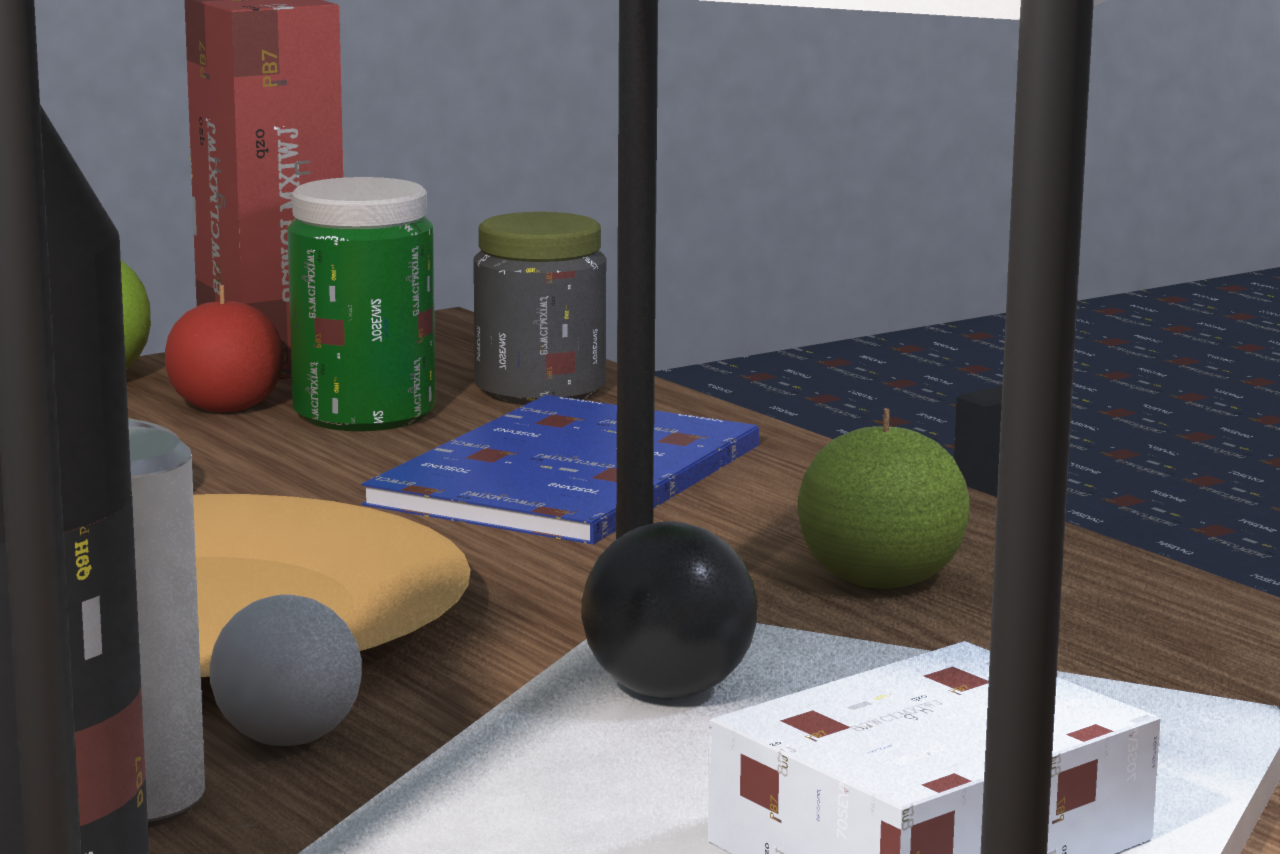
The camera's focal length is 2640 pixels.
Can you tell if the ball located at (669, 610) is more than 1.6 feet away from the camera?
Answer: yep
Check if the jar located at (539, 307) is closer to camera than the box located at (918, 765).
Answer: nope
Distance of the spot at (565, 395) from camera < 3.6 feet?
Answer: nope
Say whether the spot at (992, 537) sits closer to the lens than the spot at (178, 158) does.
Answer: yep
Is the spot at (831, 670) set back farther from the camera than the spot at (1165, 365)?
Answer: nope
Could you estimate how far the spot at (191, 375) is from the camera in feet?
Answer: ~4.6 feet
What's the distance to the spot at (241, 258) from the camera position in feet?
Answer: ~4.8 feet
